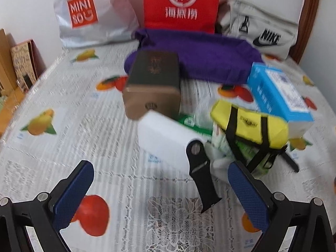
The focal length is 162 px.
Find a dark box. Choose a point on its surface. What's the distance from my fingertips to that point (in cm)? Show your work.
Where the fingertips would meet: pixel (161, 158), depth ≈ 13.1 cm
Dark box: pixel (153, 83), depth ≈ 21.9 cm
Ahead = object depth − fingertip depth = 21.9 − 13.1 = 8.8 cm
Right of the fingertips ≈ -1.1 cm
Down from the fingertips ≈ -7.9 cm
Total distance = √(ahead² + right² + down²) = √(8.8² + (-1.1)² + (-7.9)²) = 11.9 cm
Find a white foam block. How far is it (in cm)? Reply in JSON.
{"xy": [166, 135], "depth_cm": 17.8}
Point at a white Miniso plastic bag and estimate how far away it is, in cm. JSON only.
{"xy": [90, 1], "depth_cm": 30.8}
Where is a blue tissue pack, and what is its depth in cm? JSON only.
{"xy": [277, 93], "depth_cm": 23.0}
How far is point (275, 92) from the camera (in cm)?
23.3
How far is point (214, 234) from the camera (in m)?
0.145
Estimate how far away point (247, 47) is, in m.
0.416
